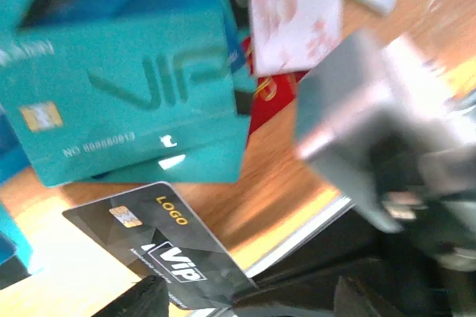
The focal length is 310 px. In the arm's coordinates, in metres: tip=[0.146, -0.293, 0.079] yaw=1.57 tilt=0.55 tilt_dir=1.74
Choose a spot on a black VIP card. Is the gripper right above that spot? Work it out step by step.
Black VIP card: at (157, 249)
Spot straight below the gripper: (203, 237)
Error right in the image ~ -0.016 m
Error up in the image ~ -0.008 m
Image right, in the arm's axes = (cos(yaw), sin(yaw)) = (cos(1.57), sin(1.57)) = (0.001, 1.000)
Image up, in the arm's axes = (-sin(yaw), cos(yaw)) = (-1.000, 0.001)
Move = error right * image right + error up * image up = -0.016 * (0.001, 1.000) + (-0.008) * (-1.000, 0.001) = (0.008, -0.016) m
Goal = tip + move = (0.146, -0.293) + (0.008, -0.016) = (0.154, -0.309) m
Length of the move = sqrt(0.008**2 + (-0.016)**2) = 0.018 m
Lined up (within 0.02 m)? 0.018 < 0.02, so yes
